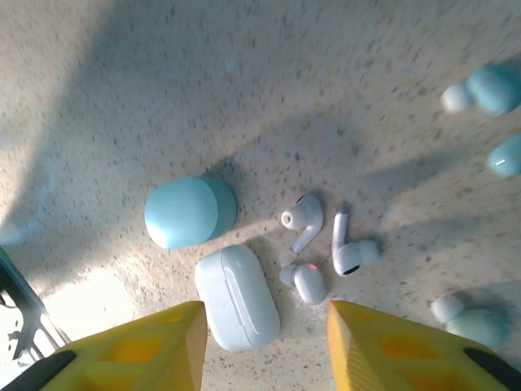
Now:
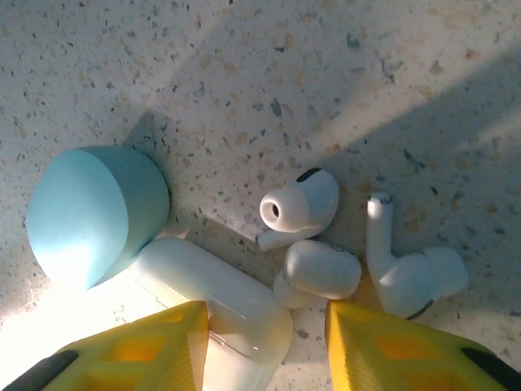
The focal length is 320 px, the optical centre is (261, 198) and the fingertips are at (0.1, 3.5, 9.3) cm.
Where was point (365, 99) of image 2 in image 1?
[342, 160]
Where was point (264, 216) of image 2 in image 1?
[283, 221]
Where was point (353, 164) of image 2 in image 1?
[332, 192]
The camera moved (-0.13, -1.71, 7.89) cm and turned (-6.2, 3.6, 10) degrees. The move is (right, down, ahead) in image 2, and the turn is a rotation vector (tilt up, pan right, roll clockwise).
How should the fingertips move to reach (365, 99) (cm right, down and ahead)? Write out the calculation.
Match in image 1: (342, 160)
Lens distortion: small
Corrected for the turn = (342, 160) rotated by (6.2, -3.6, -10) degrees = (312, 113)
Shift in x = 312 − 365 = -53 px
Pixels from centre = 312 − 261 = 51 px
Depth = (focal length × move right − pixels from centre × move ahead) / shift = (320 × (-0.13) − 51 × 7.89) / (-53) = (-41.6 − 402.39) / (-53) = -443.99 / (-53) = 8.4 cm
Right of the camera = (x − centre x) × depth / focal length = (365 − 261) × 8.4 / 320 = 2.7 cm
Down from the camera = (y − centre y) × depth / focal length = (99 − 198) × 8.4 / 320 = -2.6 cm
From the fingertips = (right, down, depth) − fingertips = (2.7, -2.6, 8.4) − (0.1, 3.5, 9.3) = (2.6, -6.1, -0.9) cm
Between the fingers? no
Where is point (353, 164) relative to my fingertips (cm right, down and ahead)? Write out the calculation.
Match in image 1: (332, 192)
Lens distortion: small
Corrected for the turn = (332, 192) rotated by (6.2, -3.6, -10) degrees = (307, 147)
Shift in x = 307 − 353 = -46 px
Pixels from centre = 307 − 261 = 46 px
Depth = (focal length × move right − pixels from centre × move ahead) / shift = (320 × (-0.13) − 46 × 7.89) / (-46) = (-41.6 − 362.94) / (-46) = -404.54 / (-46) = 8.8 cm
Right of the camera = (x − centre x) × depth / focal length = (353 − 261) × 8.8 / 320 = 2.5 cm
Down from the camera = (y − centre y) × depth / focal length = (164 − 198) × 8.8 / 320 = -0.9 cm
From the fingertips = (right, down, depth) − fingertips = (2.5, -0.9, 8.8) − (0.1, 3.5, 9.3) = (2.4, -4.4, -0.5) cm
Between the fingers? no
